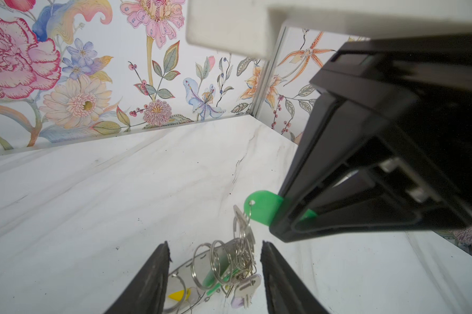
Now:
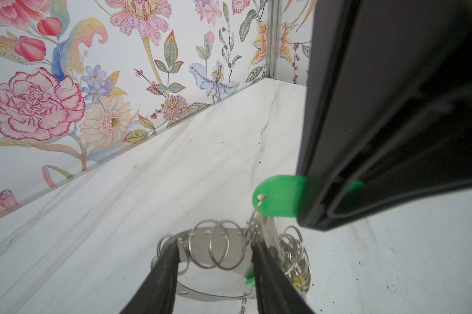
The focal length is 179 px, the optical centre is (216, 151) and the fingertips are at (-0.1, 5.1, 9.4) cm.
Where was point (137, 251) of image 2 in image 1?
[75, 262]
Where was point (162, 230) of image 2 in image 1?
[111, 243]
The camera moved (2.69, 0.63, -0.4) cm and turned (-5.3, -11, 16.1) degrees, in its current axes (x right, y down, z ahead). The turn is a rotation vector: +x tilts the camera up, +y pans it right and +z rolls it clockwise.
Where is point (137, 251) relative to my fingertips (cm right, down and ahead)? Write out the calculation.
Match in image 1: (75, 262)
Lens distortion: small, but non-square pixels can throw off triangulation
Depth by eye ≈ 28.1 cm
Right of the camera ≈ -12.3 cm
Down from the camera ≈ 14.7 cm
From the fingertips = (right, down, depth) - fingertips = (-12.3, 14.7, 28.1) - (-0.1, 5.1, 9.4) = (-12.2, 9.6, 18.7) cm
Between the fingers? no
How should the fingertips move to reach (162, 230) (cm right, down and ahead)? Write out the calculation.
Match in image 1: (111, 243)
Lens distortion: small, but non-square pixels can throw off triangulation
Depth by eye ≈ 30.1 cm
Right of the camera ≈ -9.0 cm
Down from the camera ≈ 12.5 cm
From the fingertips = (right, down, depth) - fingertips = (-9.0, 12.5, 30.1) - (-0.1, 5.1, 9.4) = (-8.9, 7.4, 20.7) cm
Between the fingers? no
